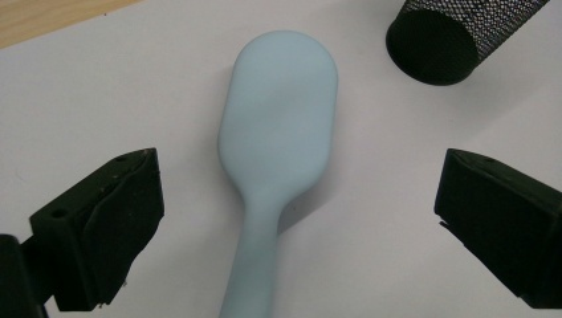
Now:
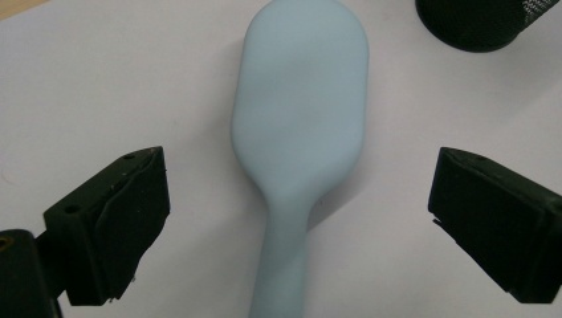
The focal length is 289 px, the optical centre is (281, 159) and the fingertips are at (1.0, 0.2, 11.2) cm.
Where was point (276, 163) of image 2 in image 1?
[254, 169]
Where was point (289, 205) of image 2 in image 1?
[263, 205]
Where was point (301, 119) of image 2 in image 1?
[277, 133]
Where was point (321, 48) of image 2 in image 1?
[298, 76]
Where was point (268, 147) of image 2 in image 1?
[248, 155]
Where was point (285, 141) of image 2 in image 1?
[263, 150]
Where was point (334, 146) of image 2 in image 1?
[304, 157]
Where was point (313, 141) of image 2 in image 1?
[286, 151]
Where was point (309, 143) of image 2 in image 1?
[283, 153]
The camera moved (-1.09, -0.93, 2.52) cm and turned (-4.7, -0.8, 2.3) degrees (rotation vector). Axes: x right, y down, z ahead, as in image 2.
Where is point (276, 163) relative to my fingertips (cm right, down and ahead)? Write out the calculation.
Match in image 1: (254, 169)
Lens distortion: small
With the camera's turn undone = (254, 169) rotated by (4.7, 0.8, -2.3) degrees = (258, 146)
Shift in x = 258 − 276 = -18 px
Pixels from centre = 258 − 281 = -23 px
Depth = (focal length × move right − pixels from centre × move ahead) ÷ shift = (289 × (-1.09) − (-23) × 2.52) ÷ (-18) = (-315.01 − (-57.96)) ÷ (-18) = -257.05 ÷ (-18) = 14.3 cm
Right of the camera = (x − centre x) × depth ÷ focal length = (276 − 281) × 14.3 ÷ 289 = -0.2 cm
Down from the camera = (y − centre y) × depth ÷ focal length = (163 − 159) × 14.3 ÷ 289 = 0.2 cm
Offset = (right, down, depth) − fingertips = (-0.2, 0.2, 14.3) − (1.0, 0.2, 11.2) = (-1.2, 0.0, 3.1) cm
Between the fingers? no
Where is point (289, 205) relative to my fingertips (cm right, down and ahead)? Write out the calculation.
Match in image 1: (263, 205)
Lens distortion: small
With the camera's turn undone = (263, 205) rotated by (4.7, 0.8, -2.3) degrees = (269, 182)
Shift in y = 182 − 205 = -23 px
Pixels from centre = 182 − 159 = 23 px
Depth = (focal length × move down − pixels from centre × move ahead) ÷ shift = (289 × (-0.93) − 23 × 2.52) ÷ (-23) = (-268.77 − 57.96) ÷ (-23) = -326.73 ÷ (-23) = 14.2 cm
Right of the camera = (x − centre x) × depth ÷ focal length = (289 − 281) × 14.2 ÷ 289 = 0.4 cm
Down from the camera = (y − centre y) × depth ÷ focal length = (205 − 159) × 14.2 ÷ 289 = 2.3 cm
Offset = (right, down, depth) − fingertips = (0.4, 2.3, 14.2) − (1.0, 0.2, 11.2) = (-0.6, 2.1, 3.0) cm
Between the fingers? no
